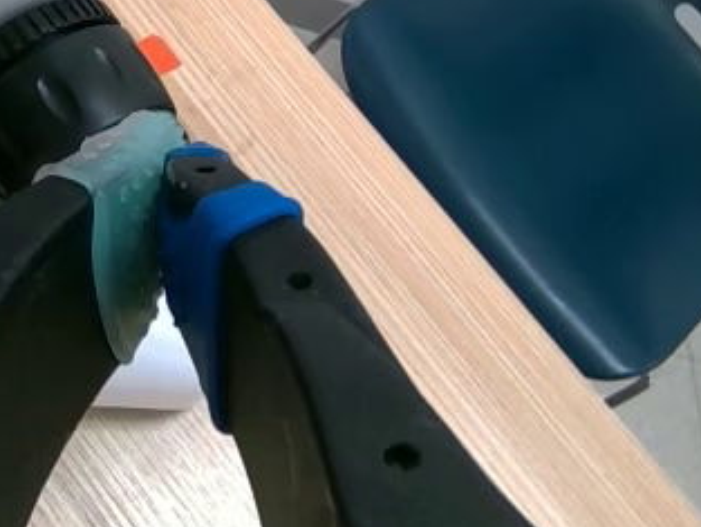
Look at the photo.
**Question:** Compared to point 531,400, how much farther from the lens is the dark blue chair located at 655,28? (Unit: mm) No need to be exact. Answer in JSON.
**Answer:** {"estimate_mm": 653}

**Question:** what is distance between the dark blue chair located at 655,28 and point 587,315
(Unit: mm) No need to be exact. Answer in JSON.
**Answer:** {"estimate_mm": 420}

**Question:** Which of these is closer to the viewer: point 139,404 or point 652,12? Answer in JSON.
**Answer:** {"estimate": "point 139,404"}

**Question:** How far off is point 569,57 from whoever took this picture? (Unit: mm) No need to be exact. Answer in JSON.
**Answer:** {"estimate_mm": 979}

